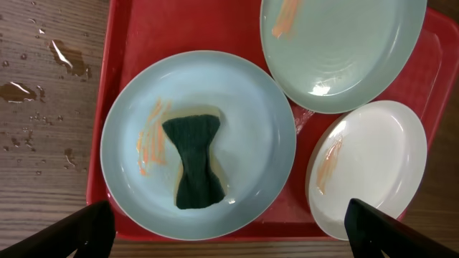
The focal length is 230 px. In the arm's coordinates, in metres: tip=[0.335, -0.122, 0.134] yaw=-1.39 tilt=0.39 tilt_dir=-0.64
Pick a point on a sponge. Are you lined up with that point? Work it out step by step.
Sponge: pixel (190, 125)
Where the gripper would land: (190, 144)
Offset right in the picture: about 0.001 m
Offset up in the picture: about 0.016 m
Picture right, in the arm's axes = (cos(yaw), sin(yaw)) = (cos(-1.39), sin(-1.39)) = (0.180, -0.984)
Picture up, in the arm's axes = (-sin(yaw), cos(yaw)) = (0.984, 0.180)
Move = offset right * picture right + offset up * picture up = 0.001 * (0.180, -0.984) + 0.016 * (0.984, 0.180) = (0.016, 0.002) m
New position = tip + move = (0.335, -0.122) + (0.016, 0.002) = (0.351, -0.120) m
Distance to move = sqrt(0.016^2 + 0.002^2) = 0.016 m
Lined up (within 0.02 m)? 0.016 < 0.02, so yes
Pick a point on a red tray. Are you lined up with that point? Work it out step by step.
Red tray: pixel (158, 29)
Where the gripper would land: (190, 144)
Offset right in the picture: about -0.023 m
Offset up in the picture: about 0.099 m
Picture right, in the arm's axes = (cos(yaw), sin(yaw)) = (cos(-1.39), sin(-1.39)) = (0.180, -0.984)
Picture up, in the arm's axes = (-sin(yaw), cos(yaw)) = (0.984, 0.180)
Move = offset right * picture right + offset up * picture up = -0.023 * (0.180, -0.984) + 0.099 * (0.984, 0.180) = (0.093, 0.040) m
New position = tip + move = (0.335, -0.122) + (0.093, 0.040) = (0.428, -0.082) m
Distance to move = sqrt(0.093^2 + 0.040^2) = 0.101 m
Lined up (within 0.02 m)? 0.101 >= 0.02, so no
